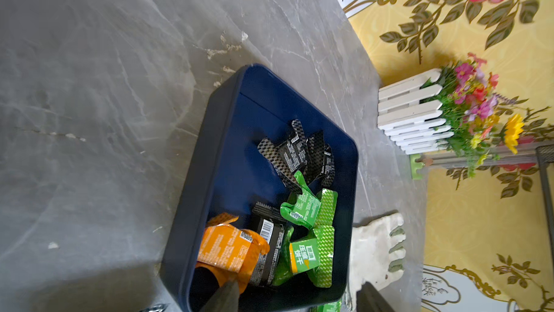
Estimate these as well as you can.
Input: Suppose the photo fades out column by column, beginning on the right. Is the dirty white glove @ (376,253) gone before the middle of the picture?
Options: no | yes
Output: yes
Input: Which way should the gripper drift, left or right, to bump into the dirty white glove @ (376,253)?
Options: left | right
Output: right
